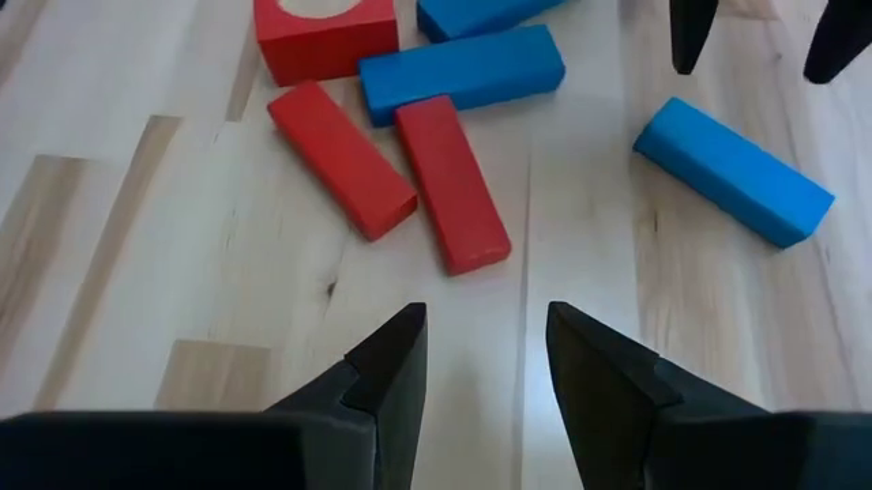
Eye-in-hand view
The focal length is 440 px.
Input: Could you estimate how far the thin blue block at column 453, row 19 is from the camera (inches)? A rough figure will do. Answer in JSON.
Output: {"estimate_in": 8}
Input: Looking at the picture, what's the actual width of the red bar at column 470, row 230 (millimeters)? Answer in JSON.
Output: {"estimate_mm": 24}
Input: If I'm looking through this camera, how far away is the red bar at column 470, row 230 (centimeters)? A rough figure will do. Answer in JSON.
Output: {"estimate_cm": 17}
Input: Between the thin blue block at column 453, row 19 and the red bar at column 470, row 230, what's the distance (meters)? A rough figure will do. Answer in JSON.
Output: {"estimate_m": 0.11}
